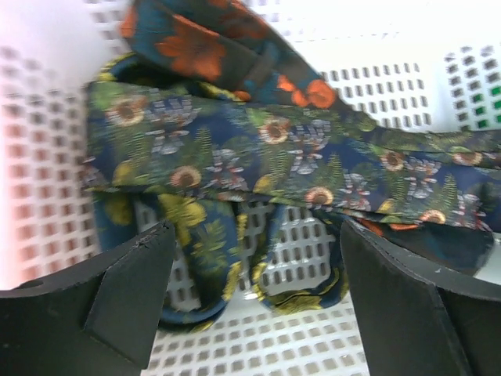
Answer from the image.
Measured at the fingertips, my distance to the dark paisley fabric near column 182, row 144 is 7.7cm.
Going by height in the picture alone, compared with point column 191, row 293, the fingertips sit higher.
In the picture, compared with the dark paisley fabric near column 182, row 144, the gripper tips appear lower.
